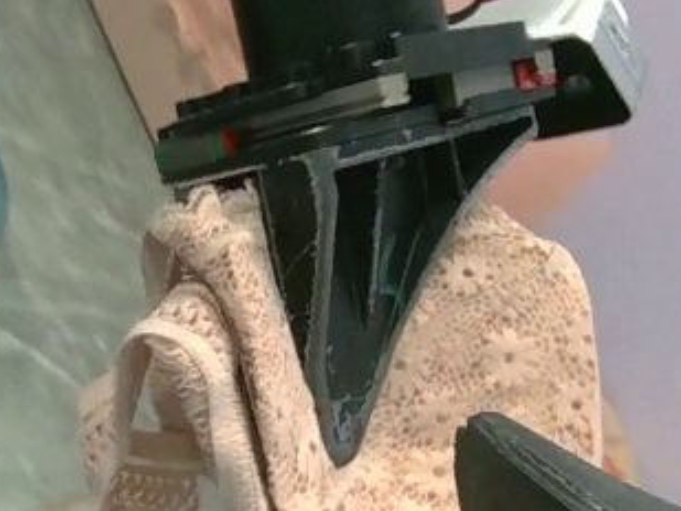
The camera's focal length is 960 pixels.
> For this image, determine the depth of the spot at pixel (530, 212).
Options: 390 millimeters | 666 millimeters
666 millimeters
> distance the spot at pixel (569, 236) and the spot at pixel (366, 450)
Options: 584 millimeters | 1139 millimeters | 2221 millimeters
584 millimeters
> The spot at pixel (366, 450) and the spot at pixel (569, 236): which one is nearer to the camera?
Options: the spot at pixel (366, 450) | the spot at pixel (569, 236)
the spot at pixel (366, 450)
